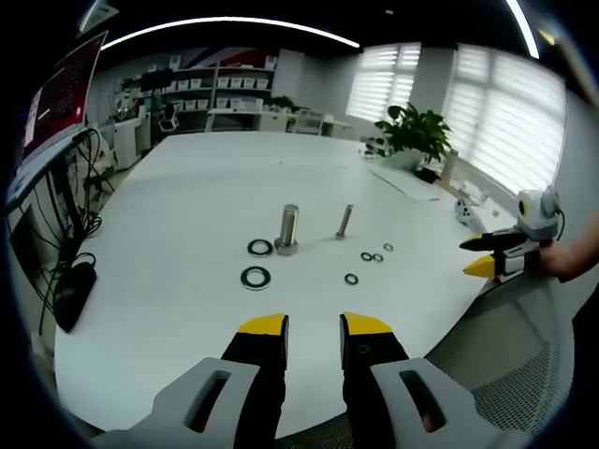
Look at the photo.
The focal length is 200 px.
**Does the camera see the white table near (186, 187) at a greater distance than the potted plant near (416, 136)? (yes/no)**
no

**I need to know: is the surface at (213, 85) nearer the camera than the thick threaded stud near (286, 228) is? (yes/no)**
no

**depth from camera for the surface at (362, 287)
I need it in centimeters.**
24.7

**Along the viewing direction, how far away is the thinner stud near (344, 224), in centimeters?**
31.0

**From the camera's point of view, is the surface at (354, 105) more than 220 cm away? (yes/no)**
yes

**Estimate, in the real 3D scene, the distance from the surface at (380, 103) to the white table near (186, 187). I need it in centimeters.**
355.2

